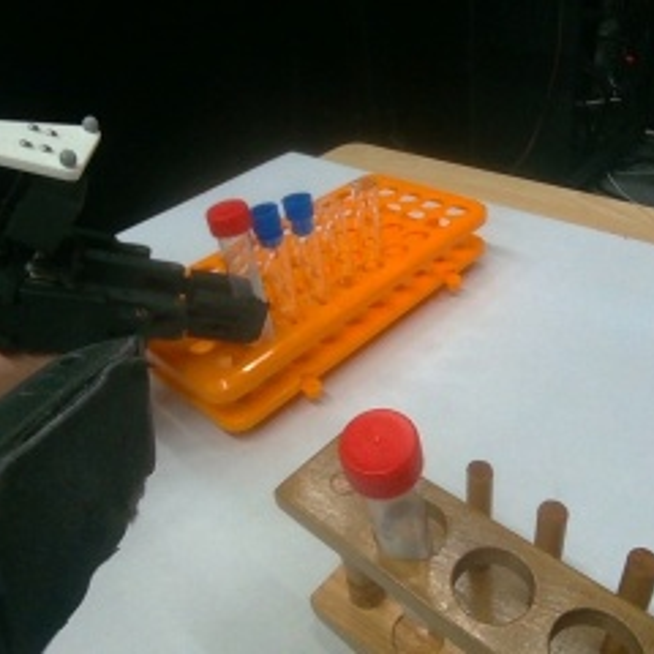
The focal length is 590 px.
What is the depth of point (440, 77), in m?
1.57
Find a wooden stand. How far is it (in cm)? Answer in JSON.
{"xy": [491, 598], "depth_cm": 17.1}
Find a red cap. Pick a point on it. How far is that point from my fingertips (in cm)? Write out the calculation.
Where the fingertips would meet: pixel (424, 371), depth ≈ 11.2 cm
Red cap: pixel (380, 453), depth ≈ 14.5 cm
Forward = object depth − fingertip depth = 14.5 − 11.2 = 3.3 cm
Right of the fingertips ≈ -0.8 cm
Down from the fingertips ≈ 2.2 cm
Distance = √(forward² + right² + down²) = √(3.3² + (-0.8)² + 2.2²) = 4.0 cm
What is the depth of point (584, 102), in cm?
171.9
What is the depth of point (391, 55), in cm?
159.5
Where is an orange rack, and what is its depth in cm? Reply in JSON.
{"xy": [232, 377], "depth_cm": 30.6}
